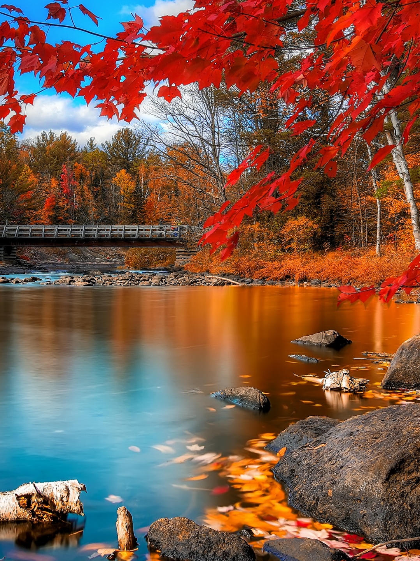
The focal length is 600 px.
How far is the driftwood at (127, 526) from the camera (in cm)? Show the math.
Edge pixels: (122, 506), (129, 551)
Actual size: about 26.3 cm
Size in pixels = sqrt((129 - 122)^2 + (551 - 506)^2) = 46 px
Distance from the camera = focal length * actual size / size in pixels = 600 * 26.3 / 46 = 343.0 cm
